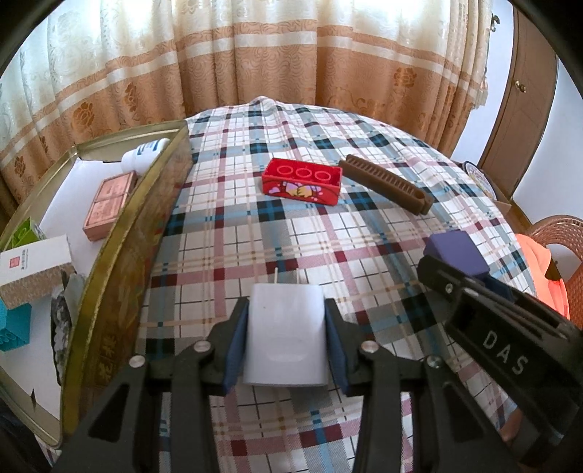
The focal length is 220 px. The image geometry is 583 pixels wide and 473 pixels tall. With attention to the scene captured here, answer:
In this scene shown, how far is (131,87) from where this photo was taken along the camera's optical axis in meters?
0.333

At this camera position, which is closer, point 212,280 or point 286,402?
point 286,402

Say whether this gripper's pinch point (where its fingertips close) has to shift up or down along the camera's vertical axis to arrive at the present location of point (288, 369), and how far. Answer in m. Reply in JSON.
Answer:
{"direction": "down", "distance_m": 0.018}

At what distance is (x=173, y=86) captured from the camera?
1.210 feet

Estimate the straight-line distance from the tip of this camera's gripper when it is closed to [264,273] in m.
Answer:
0.026

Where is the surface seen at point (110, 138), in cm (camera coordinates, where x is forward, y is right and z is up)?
(19.0, -21.9, 13.9)

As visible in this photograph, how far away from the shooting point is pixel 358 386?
0.064 m

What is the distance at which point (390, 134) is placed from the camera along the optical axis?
0.270 m

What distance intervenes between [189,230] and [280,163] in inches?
3.77

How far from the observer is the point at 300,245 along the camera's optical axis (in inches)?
6.18

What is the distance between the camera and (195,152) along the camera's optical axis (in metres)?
0.239

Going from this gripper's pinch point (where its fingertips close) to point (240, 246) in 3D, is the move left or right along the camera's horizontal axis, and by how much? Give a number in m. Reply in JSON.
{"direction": "left", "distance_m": 0.031}

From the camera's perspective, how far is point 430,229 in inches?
6.60

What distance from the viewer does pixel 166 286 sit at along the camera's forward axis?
13.5 centimetres

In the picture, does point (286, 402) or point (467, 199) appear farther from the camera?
point (467, 199)

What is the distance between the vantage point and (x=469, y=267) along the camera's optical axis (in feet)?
0.343

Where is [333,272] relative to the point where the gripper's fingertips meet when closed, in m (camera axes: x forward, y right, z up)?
(0.013, 0.032, 0.019)

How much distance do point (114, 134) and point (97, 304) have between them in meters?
0.235

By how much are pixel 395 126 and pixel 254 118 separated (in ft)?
1.966

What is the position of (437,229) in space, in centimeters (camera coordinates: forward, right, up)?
(16.8, 13.9, 1.8)

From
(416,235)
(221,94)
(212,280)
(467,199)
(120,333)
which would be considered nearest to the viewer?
(120,333)

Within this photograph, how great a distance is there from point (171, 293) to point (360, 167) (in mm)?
198

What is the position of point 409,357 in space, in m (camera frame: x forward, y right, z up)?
(0.106, 0.074, -0.064)

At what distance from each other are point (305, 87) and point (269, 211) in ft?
1.377

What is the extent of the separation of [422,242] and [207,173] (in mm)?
214

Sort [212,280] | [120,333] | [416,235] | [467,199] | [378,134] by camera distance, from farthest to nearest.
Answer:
[378,134]
[467,199]
[416,235]
[212,280]
[120,333]

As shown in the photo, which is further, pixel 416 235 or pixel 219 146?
pixel 219 146
